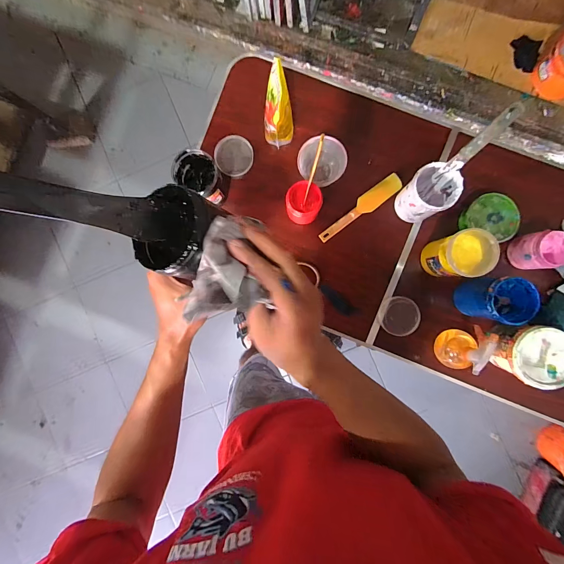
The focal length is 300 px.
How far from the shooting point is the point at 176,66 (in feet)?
4.821

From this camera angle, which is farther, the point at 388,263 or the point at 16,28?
the point at 16,28

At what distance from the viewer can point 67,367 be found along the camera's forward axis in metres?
1.489

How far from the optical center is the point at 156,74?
1478 millimetres

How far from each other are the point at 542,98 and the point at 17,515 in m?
3.096

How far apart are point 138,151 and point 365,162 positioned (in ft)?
4.161

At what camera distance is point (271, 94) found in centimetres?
63.5

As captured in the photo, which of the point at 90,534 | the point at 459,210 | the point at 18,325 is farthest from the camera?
the point at 18,325

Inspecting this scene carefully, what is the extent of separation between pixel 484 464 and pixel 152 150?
2.202m

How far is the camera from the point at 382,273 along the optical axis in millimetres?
765

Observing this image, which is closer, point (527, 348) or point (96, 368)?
point (527, 348)

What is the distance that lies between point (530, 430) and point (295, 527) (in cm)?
165.1

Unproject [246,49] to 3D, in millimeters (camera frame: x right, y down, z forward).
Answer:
(-157, -1043, 1358)

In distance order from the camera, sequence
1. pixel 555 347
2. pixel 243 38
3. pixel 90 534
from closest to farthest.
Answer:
pixel 90 534 < pixel 555 347 < pixel 243 38

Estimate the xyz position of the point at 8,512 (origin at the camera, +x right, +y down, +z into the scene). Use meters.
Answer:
(-1.380, 1.160, 1.527)

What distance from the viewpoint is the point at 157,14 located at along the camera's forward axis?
1.403 m

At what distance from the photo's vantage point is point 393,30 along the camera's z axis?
1.330m

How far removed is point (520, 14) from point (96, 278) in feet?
7.298

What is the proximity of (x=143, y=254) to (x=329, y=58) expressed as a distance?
1464 mm

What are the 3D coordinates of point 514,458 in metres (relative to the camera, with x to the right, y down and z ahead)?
(1.053, 0.801, 1.375)

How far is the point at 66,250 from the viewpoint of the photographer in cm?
148.6

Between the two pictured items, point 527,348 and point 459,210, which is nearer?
point 527,348

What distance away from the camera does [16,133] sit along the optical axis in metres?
1.332
